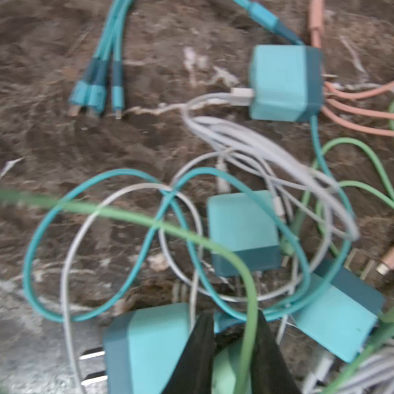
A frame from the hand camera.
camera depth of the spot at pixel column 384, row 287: 0.154m
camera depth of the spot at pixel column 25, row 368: 0.154m
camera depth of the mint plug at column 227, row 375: 0.127m
